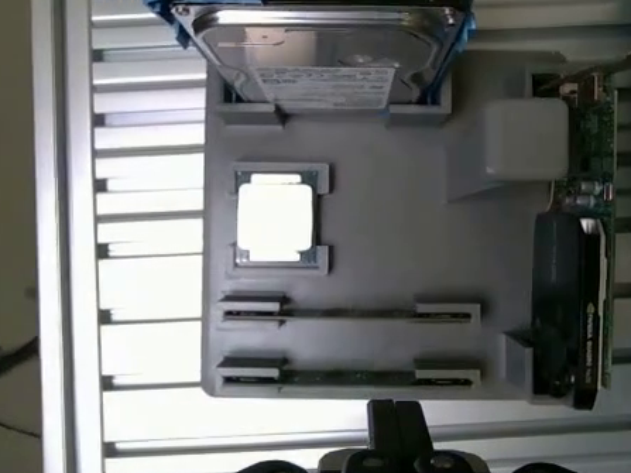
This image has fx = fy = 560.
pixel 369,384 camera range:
31.3 cm
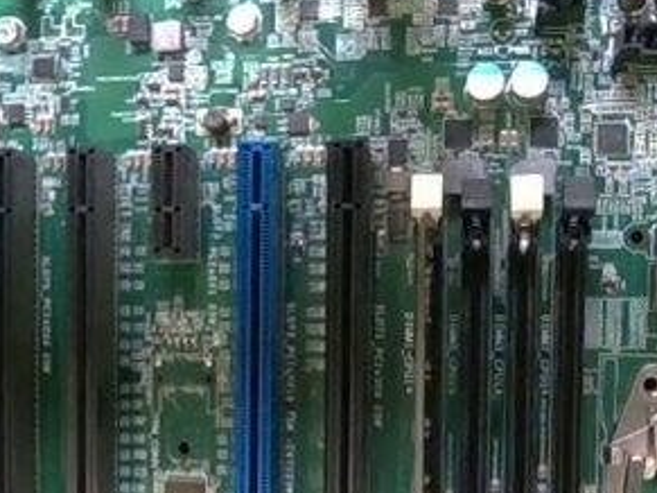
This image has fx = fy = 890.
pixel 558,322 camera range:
19.4 cm
